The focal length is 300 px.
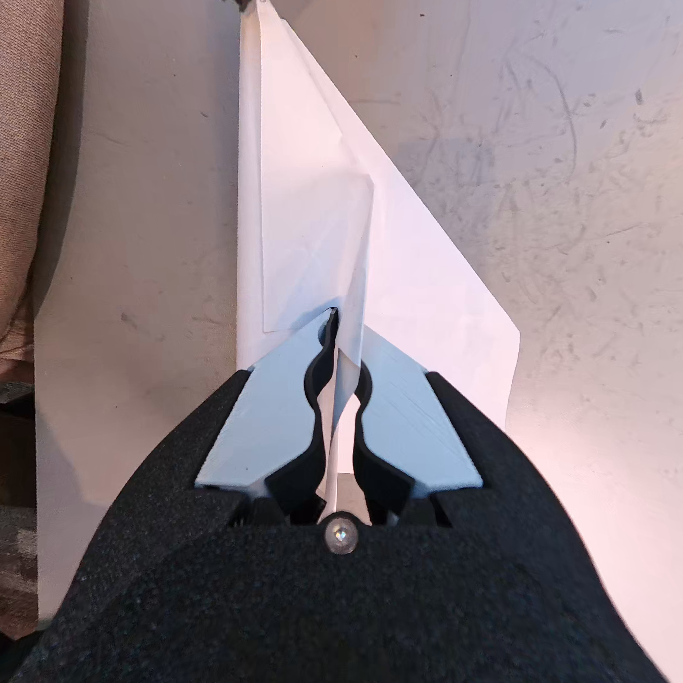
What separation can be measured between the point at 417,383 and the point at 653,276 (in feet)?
0.484

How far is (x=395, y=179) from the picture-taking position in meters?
0.140

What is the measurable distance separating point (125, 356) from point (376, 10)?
0.202m

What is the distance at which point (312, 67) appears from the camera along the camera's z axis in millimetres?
130

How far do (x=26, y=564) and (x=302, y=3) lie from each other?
1.796m

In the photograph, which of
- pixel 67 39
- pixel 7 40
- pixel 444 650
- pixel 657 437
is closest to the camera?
pixel 444 650

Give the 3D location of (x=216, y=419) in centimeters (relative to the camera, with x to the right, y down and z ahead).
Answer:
(-3.3, 2.1, 7.9)

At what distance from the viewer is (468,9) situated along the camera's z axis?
0.125 meters

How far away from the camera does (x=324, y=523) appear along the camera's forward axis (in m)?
0.056

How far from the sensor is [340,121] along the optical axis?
0.136m

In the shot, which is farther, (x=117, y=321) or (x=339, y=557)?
(x=117, y=321)

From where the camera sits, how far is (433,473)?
0.066 m

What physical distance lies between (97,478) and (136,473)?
16.5 cm

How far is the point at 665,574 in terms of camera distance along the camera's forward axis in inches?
7.34

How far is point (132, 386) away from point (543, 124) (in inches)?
9.59

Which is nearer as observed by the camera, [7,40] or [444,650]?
[444,650]

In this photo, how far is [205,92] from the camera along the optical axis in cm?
13.4

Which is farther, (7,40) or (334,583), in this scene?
(7,40)

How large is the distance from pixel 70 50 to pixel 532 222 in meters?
0.221

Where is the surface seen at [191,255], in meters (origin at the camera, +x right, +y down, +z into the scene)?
(-0.076, -0.043, 0.150)

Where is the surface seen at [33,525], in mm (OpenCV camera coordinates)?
(-1100, 659, 1042)

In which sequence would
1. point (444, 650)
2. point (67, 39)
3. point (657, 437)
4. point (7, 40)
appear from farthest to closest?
point (657, 437)
point (67, 39)
point (7, 40)
point (444, 650)

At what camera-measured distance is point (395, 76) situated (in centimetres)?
13.1
